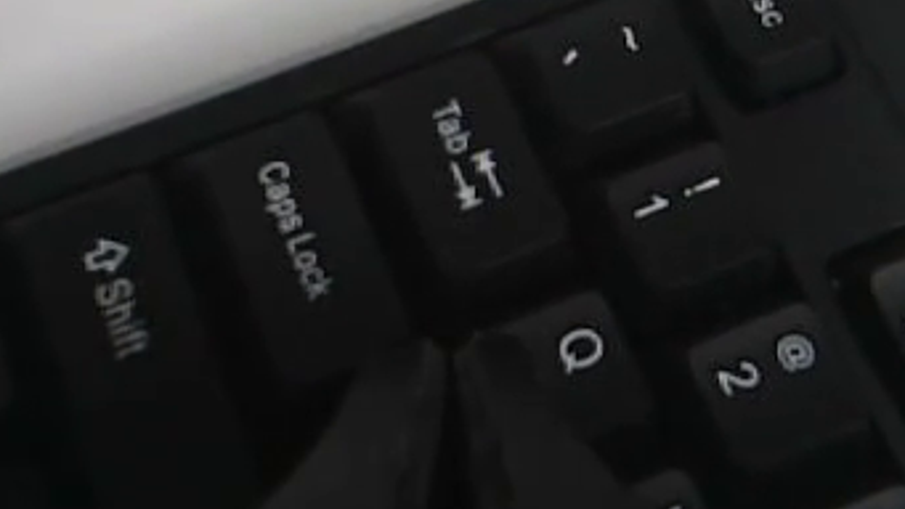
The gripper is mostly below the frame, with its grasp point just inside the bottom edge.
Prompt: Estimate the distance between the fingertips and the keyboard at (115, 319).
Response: 3.8 cm

